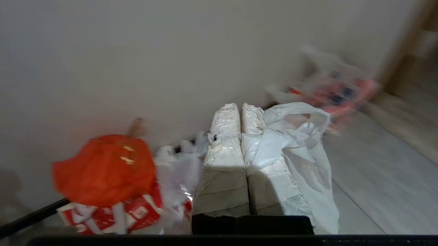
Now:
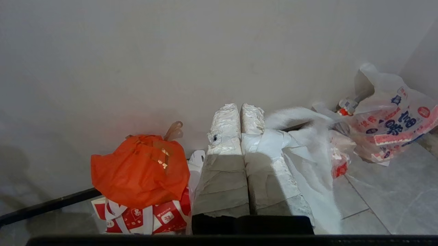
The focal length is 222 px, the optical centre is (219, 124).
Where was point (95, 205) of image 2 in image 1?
[63, 212]
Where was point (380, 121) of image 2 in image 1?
[324, 94]
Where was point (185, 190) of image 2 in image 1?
[155, 184]
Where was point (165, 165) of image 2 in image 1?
[129, 161]
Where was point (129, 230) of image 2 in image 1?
[102, 231]
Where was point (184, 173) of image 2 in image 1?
[150, 167]
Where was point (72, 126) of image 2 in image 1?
[27, 137]
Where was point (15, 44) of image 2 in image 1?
out of view
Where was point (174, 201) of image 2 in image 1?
[144, 196]
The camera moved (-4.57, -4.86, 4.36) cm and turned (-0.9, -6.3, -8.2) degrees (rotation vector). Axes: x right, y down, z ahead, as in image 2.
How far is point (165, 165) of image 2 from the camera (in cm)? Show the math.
In image 1: (129, 161)
Lens distortion: small
With the camera's turn undone = (129, 161) rotated by (0.9, 6.3, 8.2) degrees = (153, 145)
Parallax in y = 145 - 165 = -20 px
Pixels from centre = 145 - 124 = 21 px
Depth = (focal length * move down - pixels from centre * move ahead) / parallax = (222 * (-4.86) - 21 * 4.36) / (-20) = (-1078.92 - 91.56) / (-20) = -1170.48 / (-20) = 58.5 cm
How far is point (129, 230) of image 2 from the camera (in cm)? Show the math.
In image 1: (102, 231)
Lens distortion: small
With the camera's turn undone = (102, 231) rotated by (0.9, 6.3, 8.2) degrees = (119, 206)
Parallax in y = 206 - 230 = -24 px
Pixels from centre = 206 - 124 = 82 px
Depth = (focal length * move down - pixels from centre * move ahead) / parallax = (222 * (-4.86) - 82 * 4.36) / (-24) = (-1078.92 - 357.52) / (-24) = -1436.44 / (-24) = 59.9 cm
